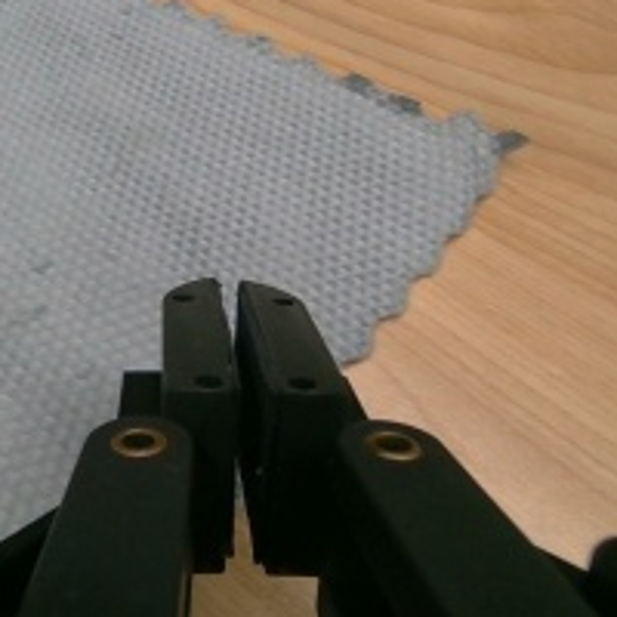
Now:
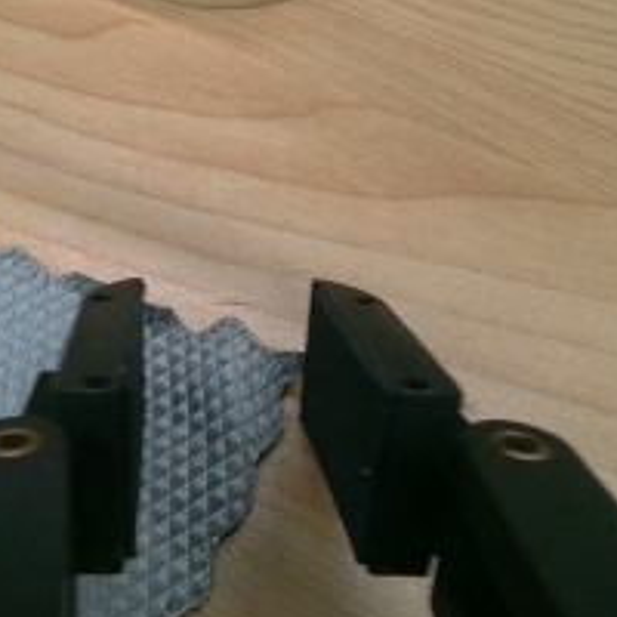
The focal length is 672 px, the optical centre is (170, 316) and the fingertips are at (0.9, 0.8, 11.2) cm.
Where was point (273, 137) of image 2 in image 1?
[489, 22]
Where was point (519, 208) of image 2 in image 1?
out of view
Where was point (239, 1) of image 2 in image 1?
out of view
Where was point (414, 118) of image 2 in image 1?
[601, 26]
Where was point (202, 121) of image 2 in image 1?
[435, 6]
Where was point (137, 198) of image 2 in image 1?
[388, 45]
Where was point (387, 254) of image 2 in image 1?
[572, 102]
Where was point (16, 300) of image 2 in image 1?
[305, 91]
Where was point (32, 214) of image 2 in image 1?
[311, 43]
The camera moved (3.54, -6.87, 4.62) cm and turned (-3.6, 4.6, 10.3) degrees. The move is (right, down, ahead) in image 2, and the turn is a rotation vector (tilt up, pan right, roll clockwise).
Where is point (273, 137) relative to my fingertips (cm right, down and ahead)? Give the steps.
In image 1: (489, 22)
Lens distortion: small
Corrected for the turn = (489, 22) rotated by (3.6, -4.6, -10.3) degrees = (374, -68)
Shift in y = -68 - 137 = -205 px
Pixels from centre = -68 - 316 = -384 px
Depth = (focal length * move down - pixels from centre * move ahead) / shift = (672 * (-6.87) - (-384) * 4.62) / (-205) = (-4616.64 - (-1774.08)) / (-205) = -2842.56 / (-205) = 13.9 cm
Right of the camera = (x - centre x) * depth / focal length = (273 - 170) * 13.9 / 672 = 2.1 cm
Down from the camera = (y - centre y) * depth / focal length = (137 - 316) * 13.9 / 672 = -3.7 cm
From the fingertips = (right, down, depth) - fingertips = (2.1, -3.7, 13.9) - (0.9, 0.8, 11.2) = (1.2, -4.5, 2.7) cm
Between the fingers? no
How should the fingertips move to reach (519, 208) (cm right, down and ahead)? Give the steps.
In image 1: out of view, so can't triangulate
Depth ≈ 12.8 cm
Right of the camera = (x - centre x) * depth / focal length = (519 - 170) * 12.8 / 672 = 6.6 cm
Down from the camera = (y - centre y) * depth / focal length = (208 - 316) * 12.8 / 672 = -2.1 cm
From the fingertips = (right, down, depth) - fingertips = (6.6, -2.1, 12.8) - (0.9, 0.8, 11.2) = (5.7, -2.9, 1.6) cm
Between the fingers? no
